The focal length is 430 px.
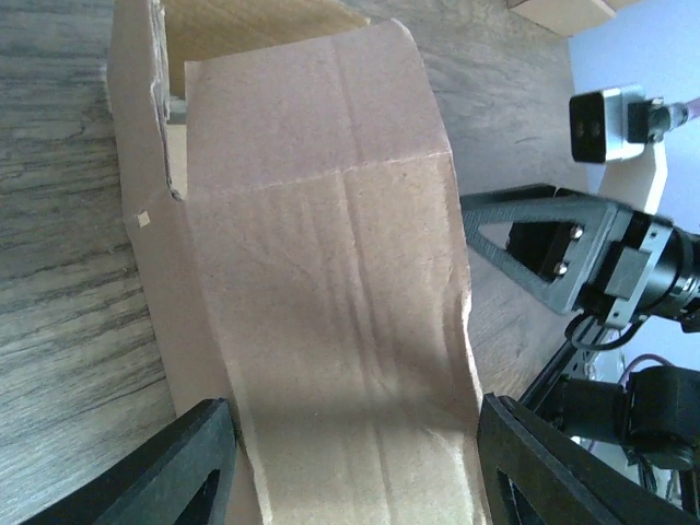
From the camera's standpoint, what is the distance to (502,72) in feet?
1.44

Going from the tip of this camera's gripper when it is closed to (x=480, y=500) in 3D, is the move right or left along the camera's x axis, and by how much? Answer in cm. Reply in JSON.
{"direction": "right", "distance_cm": 2.9}

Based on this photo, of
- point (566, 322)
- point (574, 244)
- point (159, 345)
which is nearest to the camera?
point (159, 345)

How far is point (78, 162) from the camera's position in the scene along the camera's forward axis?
162 mm

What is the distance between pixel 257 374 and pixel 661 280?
24.8cm

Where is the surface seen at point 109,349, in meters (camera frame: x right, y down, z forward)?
(-0.096, 0.033, 0.167)

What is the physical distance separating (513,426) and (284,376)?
0.05 meters

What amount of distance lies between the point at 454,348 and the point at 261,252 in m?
0.05

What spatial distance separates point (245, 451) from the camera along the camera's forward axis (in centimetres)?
9.5

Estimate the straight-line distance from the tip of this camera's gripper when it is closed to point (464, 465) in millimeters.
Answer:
27

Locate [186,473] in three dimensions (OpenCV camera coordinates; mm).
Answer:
(-27, 33, 69)

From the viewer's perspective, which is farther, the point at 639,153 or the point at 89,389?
the point at 639,153

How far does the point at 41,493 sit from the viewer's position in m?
0.15

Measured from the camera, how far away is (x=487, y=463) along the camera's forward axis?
0.09m

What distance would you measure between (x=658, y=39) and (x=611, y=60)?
0.183 feet

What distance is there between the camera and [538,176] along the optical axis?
49.2cm

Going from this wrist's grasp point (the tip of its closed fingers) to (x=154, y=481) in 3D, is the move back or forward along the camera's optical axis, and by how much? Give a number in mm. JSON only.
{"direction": "back", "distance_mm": 35}

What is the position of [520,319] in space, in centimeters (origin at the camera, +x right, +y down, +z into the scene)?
(16.9, 5.5, 43.7)

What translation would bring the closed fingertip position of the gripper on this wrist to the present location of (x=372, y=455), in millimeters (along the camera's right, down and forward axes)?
(4, 9, 2)

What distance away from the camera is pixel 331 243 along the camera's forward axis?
0.09 metres

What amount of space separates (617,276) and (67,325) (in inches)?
9.94

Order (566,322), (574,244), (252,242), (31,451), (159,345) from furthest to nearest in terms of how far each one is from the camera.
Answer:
(566,322)
(574,244)
(159,345)
(31,451)
(252,242)

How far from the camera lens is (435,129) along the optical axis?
94 millimetres

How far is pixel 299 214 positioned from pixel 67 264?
0.384 feet

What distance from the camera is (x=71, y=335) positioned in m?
0.16

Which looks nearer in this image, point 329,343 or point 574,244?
point 329,343

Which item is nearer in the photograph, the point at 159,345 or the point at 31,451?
the point at 31,451
